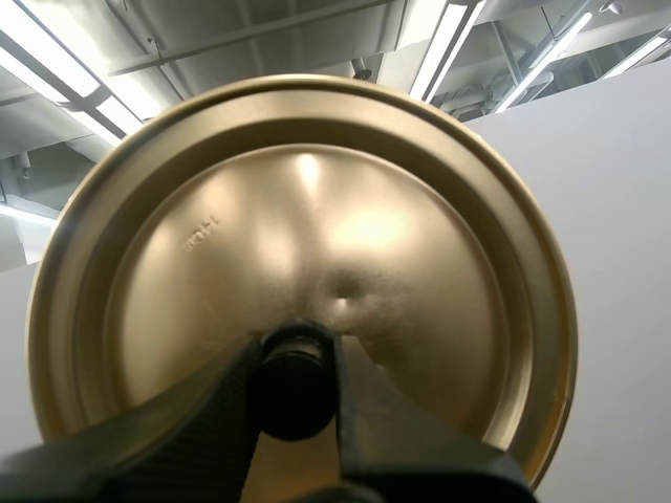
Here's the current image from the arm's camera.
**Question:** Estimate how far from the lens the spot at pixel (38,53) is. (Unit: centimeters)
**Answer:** Around 100.3 centimeters.

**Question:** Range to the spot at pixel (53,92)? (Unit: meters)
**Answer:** Around 1.110 meters.

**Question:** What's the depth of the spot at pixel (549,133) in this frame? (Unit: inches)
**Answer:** Approximately 15.0 inches.

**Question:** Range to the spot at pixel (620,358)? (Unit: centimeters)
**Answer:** The camera is 37.2 centimeters from the spot at pixel (620,358).

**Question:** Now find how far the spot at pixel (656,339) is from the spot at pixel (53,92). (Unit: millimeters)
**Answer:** It comes to 1409 millimeters.

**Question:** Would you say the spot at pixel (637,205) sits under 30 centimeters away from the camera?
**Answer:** nope

